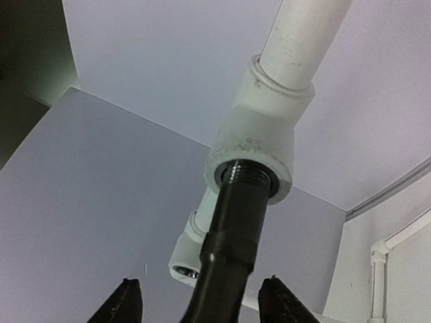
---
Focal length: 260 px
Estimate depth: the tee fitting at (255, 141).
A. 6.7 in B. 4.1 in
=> B
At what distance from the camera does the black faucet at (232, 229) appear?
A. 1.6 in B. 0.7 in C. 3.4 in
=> C
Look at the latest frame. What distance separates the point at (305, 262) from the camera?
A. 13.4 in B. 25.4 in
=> B
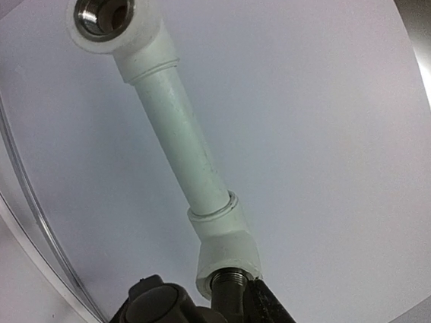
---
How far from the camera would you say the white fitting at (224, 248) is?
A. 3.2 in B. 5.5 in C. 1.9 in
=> B
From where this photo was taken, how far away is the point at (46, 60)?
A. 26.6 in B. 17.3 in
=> B
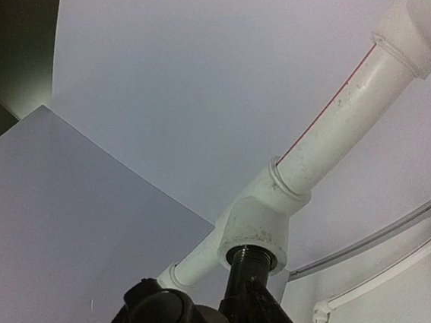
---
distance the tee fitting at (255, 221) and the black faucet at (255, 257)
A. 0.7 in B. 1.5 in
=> A
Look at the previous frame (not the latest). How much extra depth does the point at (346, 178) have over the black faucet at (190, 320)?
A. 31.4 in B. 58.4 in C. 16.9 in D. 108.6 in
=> C
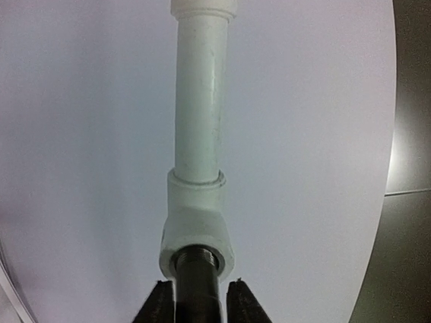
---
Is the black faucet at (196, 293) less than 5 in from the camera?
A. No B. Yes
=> B
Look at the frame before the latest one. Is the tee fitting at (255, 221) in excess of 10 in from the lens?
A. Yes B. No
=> B
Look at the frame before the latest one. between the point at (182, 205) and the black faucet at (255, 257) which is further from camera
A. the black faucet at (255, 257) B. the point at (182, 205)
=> B
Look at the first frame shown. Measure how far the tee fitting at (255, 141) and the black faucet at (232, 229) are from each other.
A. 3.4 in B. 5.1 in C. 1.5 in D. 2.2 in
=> C
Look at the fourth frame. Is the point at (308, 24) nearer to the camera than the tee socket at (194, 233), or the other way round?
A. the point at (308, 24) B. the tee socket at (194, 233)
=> B
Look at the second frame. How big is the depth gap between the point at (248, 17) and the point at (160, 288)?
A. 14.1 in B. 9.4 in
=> A
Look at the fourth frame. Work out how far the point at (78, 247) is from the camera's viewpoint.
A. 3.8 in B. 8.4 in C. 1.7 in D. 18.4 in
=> D
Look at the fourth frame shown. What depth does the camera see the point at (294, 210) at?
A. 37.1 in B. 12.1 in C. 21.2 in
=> C
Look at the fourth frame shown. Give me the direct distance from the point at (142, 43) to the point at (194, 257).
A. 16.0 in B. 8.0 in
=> A
